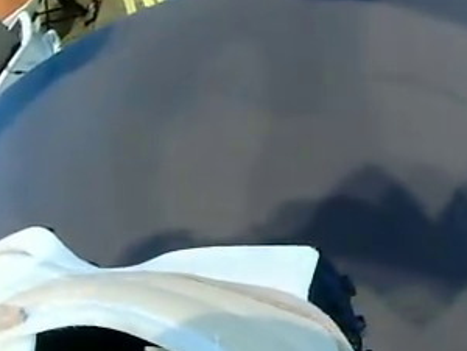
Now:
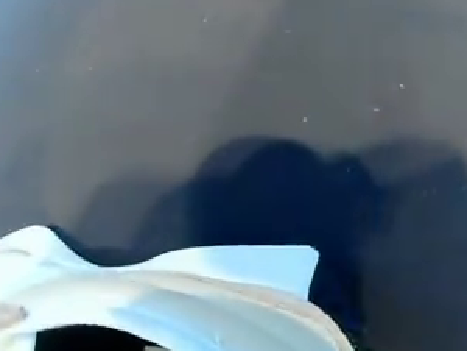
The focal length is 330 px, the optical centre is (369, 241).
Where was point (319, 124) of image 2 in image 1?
[295, 167]
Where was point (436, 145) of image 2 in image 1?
[349, 166]
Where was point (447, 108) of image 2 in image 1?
[352, 147]
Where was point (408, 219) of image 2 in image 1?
[340, 201]
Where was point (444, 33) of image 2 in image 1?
[348, 107]
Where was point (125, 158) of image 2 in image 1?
[211, 194]
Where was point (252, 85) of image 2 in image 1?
[264, 154]
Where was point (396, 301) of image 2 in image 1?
[340, 239]
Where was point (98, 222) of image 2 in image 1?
[201, 224]
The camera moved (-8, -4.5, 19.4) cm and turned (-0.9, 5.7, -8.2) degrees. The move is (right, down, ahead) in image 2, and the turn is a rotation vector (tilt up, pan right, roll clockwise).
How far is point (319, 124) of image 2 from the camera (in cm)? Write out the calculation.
Same point in image 1: (295, 167)
Lens distortion: too large to triangulate
Depth by eye: about 14.9 cm
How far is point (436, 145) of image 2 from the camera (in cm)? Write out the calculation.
Same point in image 1: (349, 166)
Lens distortion: small
Corrected for the turn = (349, 166) rotated by (0.9, -5.7, 8.2) degrees = (327, 155)
Disparity in x = 327 - 436 = -109 px
Pixels from centre = 327 - 369 = -42 px
Depth = (focal length * move right - pixels from centre * move ahead) / disparity = (330 * (-8) - (-42) * 19.4) / (-109) = (-2640 - (-814.8)) / (-109) = -1825.2 / (-109) = 16.7 cm
